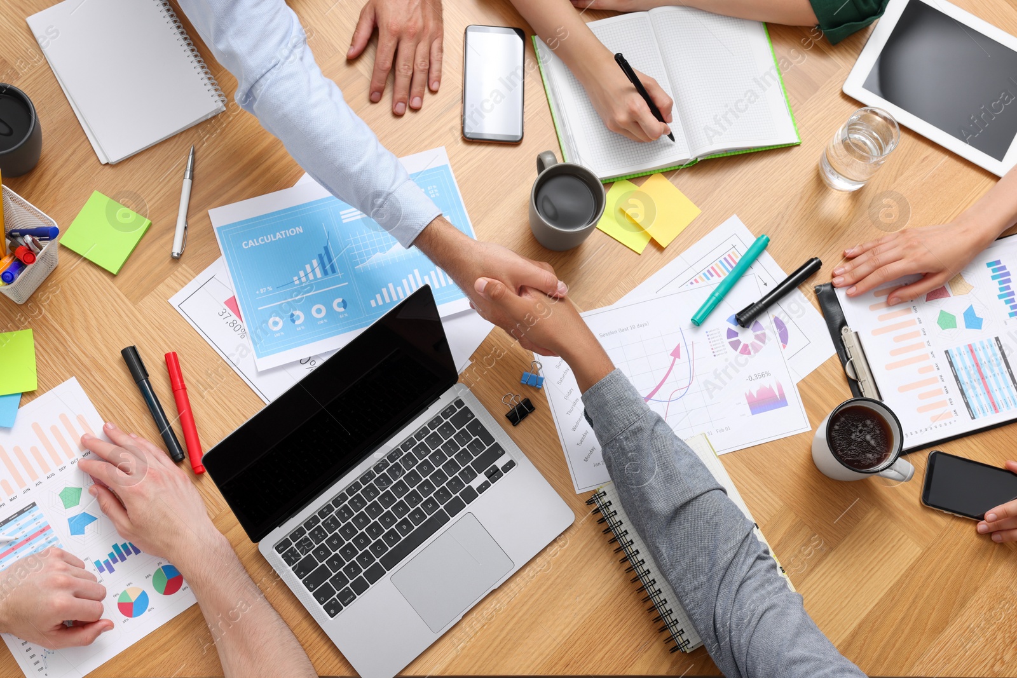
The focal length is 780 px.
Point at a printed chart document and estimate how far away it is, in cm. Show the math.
Pixel: (237, 345)
Opposite edges: (170, 303), (475, 349)
Apparent size = √((475 − 170)² + (349 − 303)²) = 308 px
True size ≈ 35.6 cm
Distance = focal length × true size ÷ apparent size = 780 × 35.6 ÷ 308 = 90.2 cm
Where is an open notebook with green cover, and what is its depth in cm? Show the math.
Pixel: (696, 83)
Opposite edges: (552, 106), (781, 79)
Apparent size = √((781 − 552)² + (106 − 79)²) = 231 px
True size ≈ 29.7 cm
Distance = focal length × true size ÷ apparent size = 780 × 29.7 ÷ 231 = 100.3 cm
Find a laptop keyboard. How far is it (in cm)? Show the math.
Pixel: (395, 506)
Opposite edges: (303, 581), (486, 431)
Apparent size = √((486 − 303)² + (581 − 431)²) = 237 px
True size ≈ 26.0 cm
Distance = focal length × true size ÷ apparent size = 780 × 26.0 ÷ 237 = 85.6 cm
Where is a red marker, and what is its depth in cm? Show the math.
Pixel: (184, 412)
Opposite edges: (170, 352), (199, 473)
Apparent size = √((199 − 170)² + (473 − 352)²) = 124 px
True size ≈ 13.8 cm
Distance = focal length × true size ÷ apparent size = 780 × 13.8 ÷ 124 = 86.8 cm
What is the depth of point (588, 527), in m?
0.883
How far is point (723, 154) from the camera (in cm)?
99.1
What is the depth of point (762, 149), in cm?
99.9
